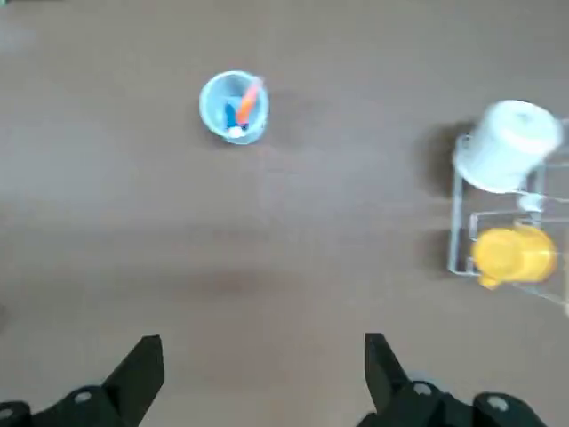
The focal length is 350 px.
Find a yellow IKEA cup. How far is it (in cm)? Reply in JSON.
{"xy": [518, 253], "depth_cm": 41.1}
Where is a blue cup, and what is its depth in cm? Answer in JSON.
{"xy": [226, 89], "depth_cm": 50.6}
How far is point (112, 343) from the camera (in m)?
0.597
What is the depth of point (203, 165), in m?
0.572
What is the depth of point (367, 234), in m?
0.574
